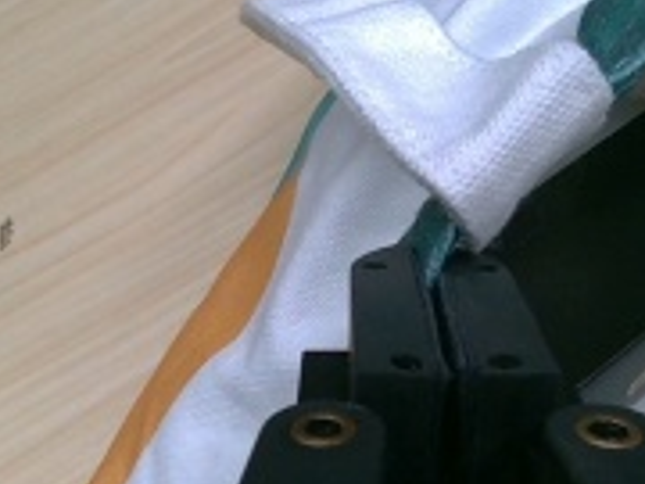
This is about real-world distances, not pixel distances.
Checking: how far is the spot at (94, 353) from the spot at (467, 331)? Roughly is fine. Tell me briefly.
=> It's about 8 inches.
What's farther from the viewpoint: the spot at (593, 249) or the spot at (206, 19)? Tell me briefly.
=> I'd go with the spot at (206, 19).
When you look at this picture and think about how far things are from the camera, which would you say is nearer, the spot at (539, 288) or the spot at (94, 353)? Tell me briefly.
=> The nearer one is the spot at (539, 288).
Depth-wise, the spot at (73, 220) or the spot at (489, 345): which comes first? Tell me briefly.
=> The nearer one is the spot at (489, 345).
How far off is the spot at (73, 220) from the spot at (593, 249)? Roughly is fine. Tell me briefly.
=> ~8 inches
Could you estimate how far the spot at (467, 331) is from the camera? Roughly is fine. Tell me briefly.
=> The depth is 4 inches.
